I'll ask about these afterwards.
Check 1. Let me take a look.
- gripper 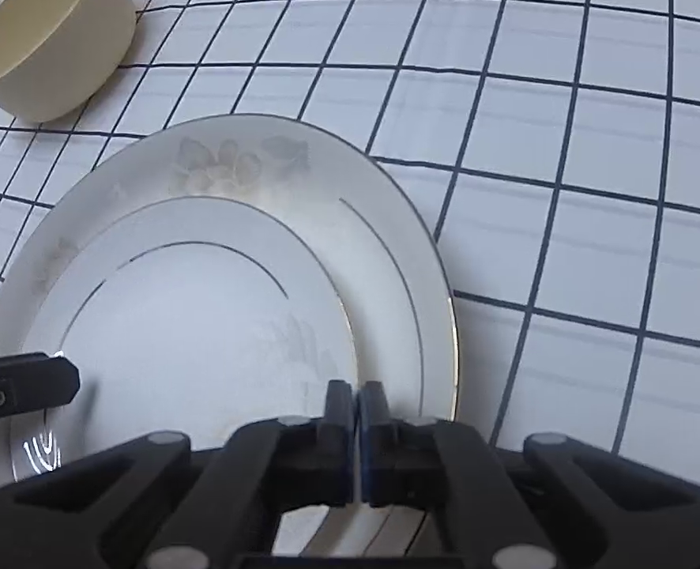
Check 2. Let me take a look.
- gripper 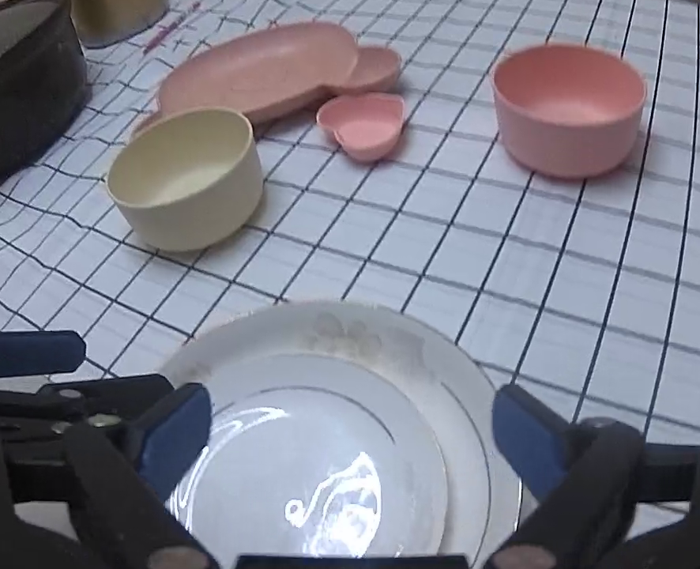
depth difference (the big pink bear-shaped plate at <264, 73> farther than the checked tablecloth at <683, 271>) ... 9.1 inches.
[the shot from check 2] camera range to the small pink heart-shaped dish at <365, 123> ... 18.6 inches.
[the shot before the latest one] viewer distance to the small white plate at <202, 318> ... 7.7 inches.
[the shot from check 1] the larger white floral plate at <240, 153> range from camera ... 8.6 inches.
